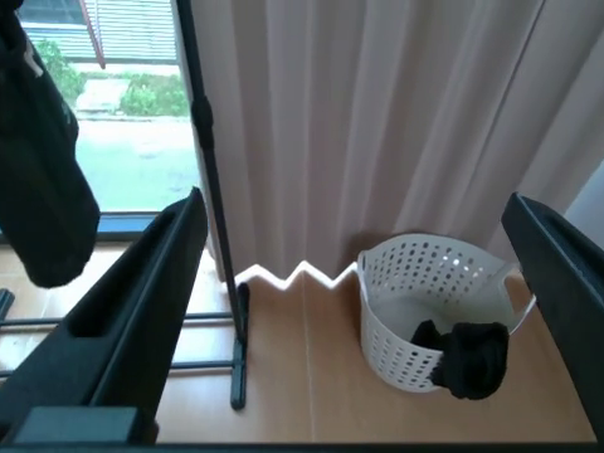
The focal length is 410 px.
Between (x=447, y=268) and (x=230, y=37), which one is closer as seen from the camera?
(x=230, y=37)

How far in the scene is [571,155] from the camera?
108.6 centimetres

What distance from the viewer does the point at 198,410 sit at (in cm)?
114.5

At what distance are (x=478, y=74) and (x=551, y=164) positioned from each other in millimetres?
421

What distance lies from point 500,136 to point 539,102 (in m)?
0.12

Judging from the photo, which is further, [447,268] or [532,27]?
[447,268]

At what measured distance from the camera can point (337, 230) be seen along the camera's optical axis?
132.2 centimetres

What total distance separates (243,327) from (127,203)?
747mm

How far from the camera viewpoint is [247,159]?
1.14m

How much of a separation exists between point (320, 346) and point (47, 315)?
2.854 ft

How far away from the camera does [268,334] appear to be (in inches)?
51.34

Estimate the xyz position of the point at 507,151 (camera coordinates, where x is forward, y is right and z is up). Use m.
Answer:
(1.066, 0.559, 0.203)

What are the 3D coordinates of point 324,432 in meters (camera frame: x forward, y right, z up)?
(1.126, 0.063, -0.575)

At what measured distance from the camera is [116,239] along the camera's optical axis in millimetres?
1559

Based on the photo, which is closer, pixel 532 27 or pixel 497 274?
pixel 532 27

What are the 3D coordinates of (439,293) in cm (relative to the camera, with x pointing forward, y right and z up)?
(133.0, 46.2, -22.5)

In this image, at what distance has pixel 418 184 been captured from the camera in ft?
3.81

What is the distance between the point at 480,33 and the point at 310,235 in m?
0.79

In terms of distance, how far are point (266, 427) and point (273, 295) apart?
0.42 meters

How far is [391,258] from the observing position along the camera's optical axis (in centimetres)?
130.6

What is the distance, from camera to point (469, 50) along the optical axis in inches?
32.66
